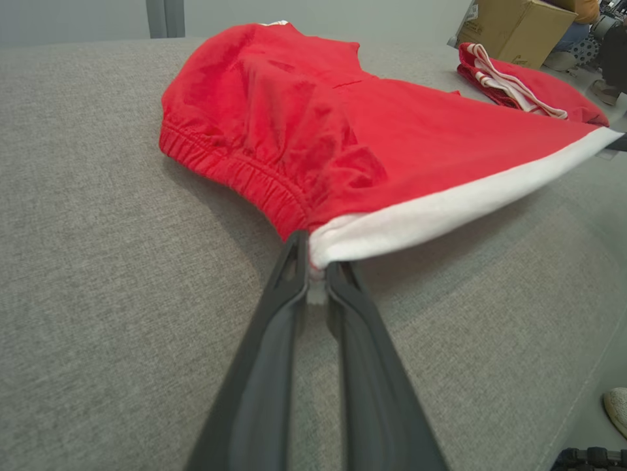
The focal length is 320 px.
the depth at the spot at pixel 89,50?
A) 14.2 cm
B) 25.6 cm
C) 7.9 cm
D) 46.1 cm
B
So how far is the spot at pixel 71,290 from the cardboard box @ 516,30?
A) 133.7 cm
B) 205.0 cm
A
Compare the cardboard box @ 516,30 with the spot at pixel 319,162: which one is closer to the camera?
A) the cardboard box @ 516,30
B) the spot at pixel 319,162
B
I want to know how far the spot at pixel 437,367 is from the spot at pixel 607,257.
A) 21.3 cm
B) 10.4 cm
A
